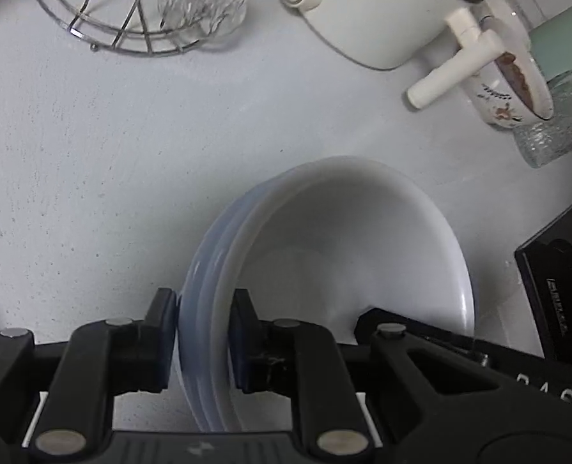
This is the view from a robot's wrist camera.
Depth estimate for the surface at <82, 143>, please. [centimeters] A rough figure will do. 28 cm
Estimate depth: the surface at <378, 256>. [centimeters] A rough figure will do. 19 cm
How far does the camera sit from the surface at <396, 148>, in centimeters? A rough figure will do. 44 cm
Between the surface at <446, 316> and the surface at <544, 167>, what's the distance, in centimeters? A rough figure will do. 57 cm
What is the distance between the camera and the surface at <253, 355>, in centimeters? A rough figure will do. 11 cm
